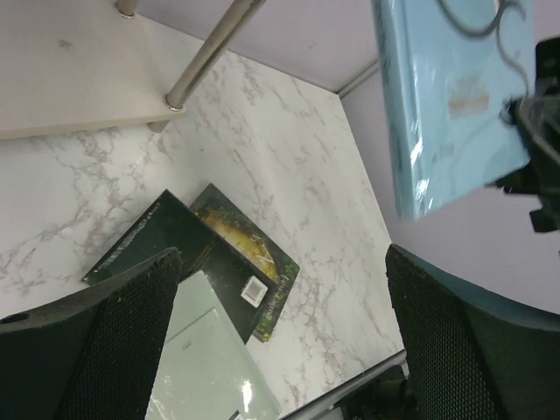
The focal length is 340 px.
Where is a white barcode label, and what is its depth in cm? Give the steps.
Location: (254, 292)
Opposite edges: (248, 301), (260, 281)
Apparent size = sqrt((260 - 248)^2 + (301 - 281)^2) = 23 px
Actual size: about 3.3 cm
Distance from the camera = focal length * actual size / apparent size = 340 * 3.3 / 23 = 48.8 cm
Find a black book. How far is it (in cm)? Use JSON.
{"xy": [168, 225], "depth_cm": 44.8}
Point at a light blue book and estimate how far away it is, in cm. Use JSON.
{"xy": [451, 72], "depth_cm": 16.6}
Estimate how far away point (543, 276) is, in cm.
70.2
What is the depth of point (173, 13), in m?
0.645
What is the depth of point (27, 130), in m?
0.355
